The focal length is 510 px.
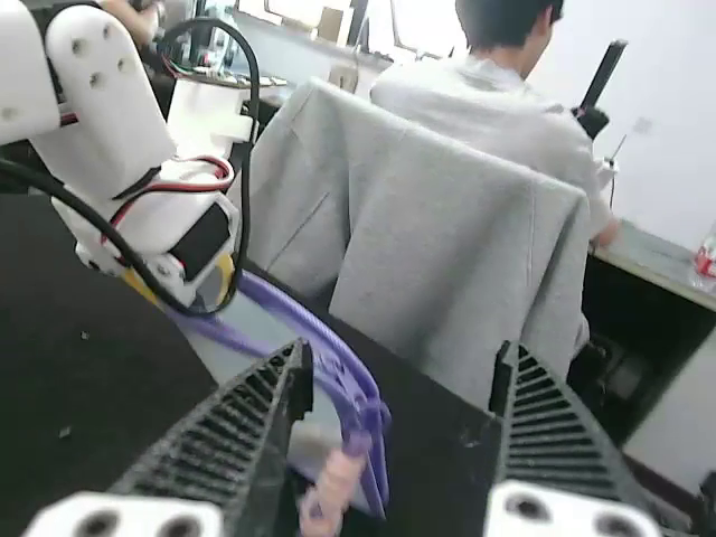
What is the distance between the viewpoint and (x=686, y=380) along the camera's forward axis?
1.346 m

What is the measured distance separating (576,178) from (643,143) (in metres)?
1.211

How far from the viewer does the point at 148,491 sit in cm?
7.9

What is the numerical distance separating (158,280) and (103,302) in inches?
12.99

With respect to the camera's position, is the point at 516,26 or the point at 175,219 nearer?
the point at 175,219

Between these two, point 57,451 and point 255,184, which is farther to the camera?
point 255,184

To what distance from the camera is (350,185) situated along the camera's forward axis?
2.238ft

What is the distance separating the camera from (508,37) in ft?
2.436

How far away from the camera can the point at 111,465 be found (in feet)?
1.130

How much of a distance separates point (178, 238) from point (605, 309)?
1.399 metres

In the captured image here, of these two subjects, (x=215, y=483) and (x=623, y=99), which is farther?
(x=623, y=99)

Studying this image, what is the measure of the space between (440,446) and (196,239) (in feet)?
1.064

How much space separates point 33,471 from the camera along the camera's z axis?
325 mm

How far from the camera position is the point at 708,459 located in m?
1.352

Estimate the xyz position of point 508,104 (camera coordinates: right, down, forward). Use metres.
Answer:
(0.209, -0.213, 0.678)

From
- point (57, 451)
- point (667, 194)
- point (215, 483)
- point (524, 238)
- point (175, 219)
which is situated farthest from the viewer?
point (667, 194)

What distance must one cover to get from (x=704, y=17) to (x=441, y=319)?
4.843ft

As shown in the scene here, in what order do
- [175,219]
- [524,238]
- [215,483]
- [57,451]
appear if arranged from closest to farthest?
[215,483] → [175,219] → [57,451] → [524,238]

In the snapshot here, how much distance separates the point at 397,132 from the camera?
639 mm

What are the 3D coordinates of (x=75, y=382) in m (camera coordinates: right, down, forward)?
(-0.215, 0.092, 0.398)

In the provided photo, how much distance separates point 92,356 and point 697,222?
5.871 ft

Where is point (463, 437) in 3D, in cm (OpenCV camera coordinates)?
(10.3, 15.9, 46.4)

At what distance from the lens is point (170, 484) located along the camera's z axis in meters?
0.081
